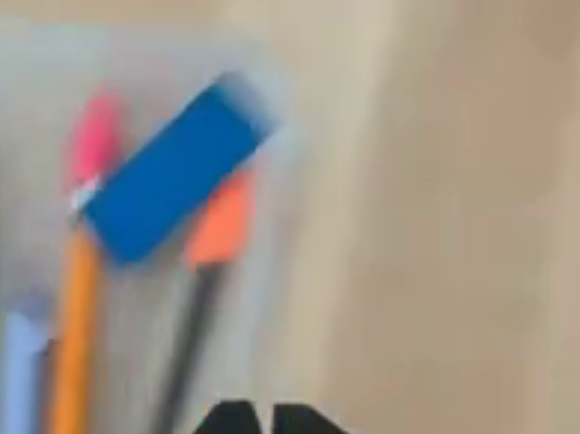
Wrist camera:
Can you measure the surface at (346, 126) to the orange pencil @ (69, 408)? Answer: about 10.0 centimeters
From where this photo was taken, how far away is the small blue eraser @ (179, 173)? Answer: about 23.3 centimeters
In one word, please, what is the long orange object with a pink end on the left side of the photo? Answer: Pencil
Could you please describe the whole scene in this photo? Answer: This blurry close-up shows several stationery-like items on the left, including an orange pencil with a pink end, a dark stick with an orange end, and a blue block lying across them. They rest on a pale grey surface, with a light blue object at the far left edge. The right side is an empty beige surface, and dark gripper tips show at the bottom.
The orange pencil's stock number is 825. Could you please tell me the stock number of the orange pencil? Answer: It is 825.
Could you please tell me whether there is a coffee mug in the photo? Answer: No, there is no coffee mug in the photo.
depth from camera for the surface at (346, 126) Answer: about 25.4 centimeters
